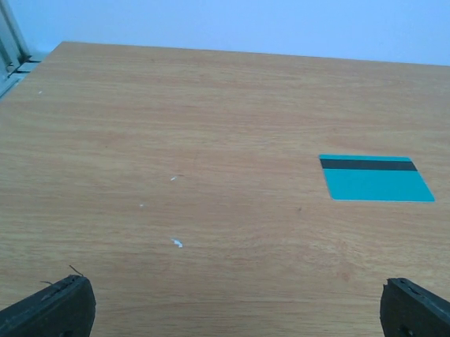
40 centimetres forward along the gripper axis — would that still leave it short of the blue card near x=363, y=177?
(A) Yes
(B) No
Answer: B
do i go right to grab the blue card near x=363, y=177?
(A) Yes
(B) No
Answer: A
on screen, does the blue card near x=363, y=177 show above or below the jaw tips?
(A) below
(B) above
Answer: B
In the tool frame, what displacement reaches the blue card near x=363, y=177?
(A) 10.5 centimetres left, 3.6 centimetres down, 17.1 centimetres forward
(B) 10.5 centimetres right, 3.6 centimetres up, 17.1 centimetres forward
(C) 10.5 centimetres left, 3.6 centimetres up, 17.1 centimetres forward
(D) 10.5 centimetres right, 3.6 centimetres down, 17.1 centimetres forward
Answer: D
